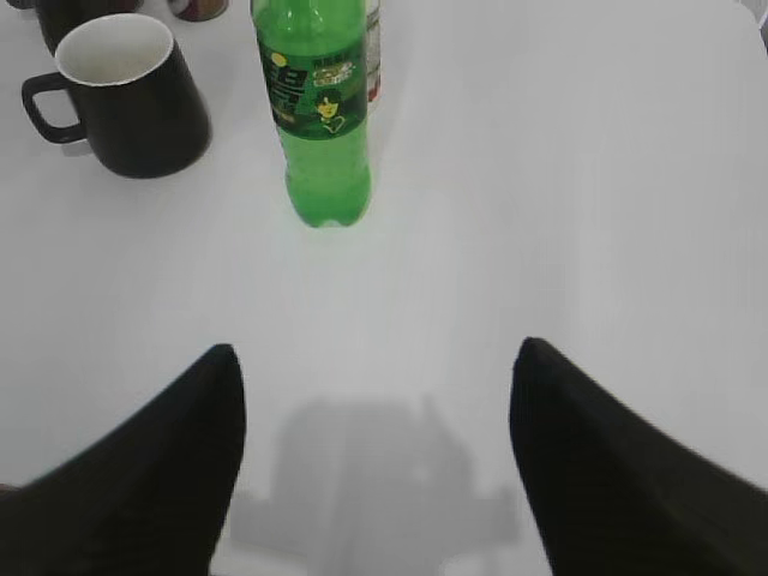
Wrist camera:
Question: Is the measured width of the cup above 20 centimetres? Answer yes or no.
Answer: No

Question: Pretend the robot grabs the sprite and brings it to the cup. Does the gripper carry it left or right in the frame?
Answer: Left

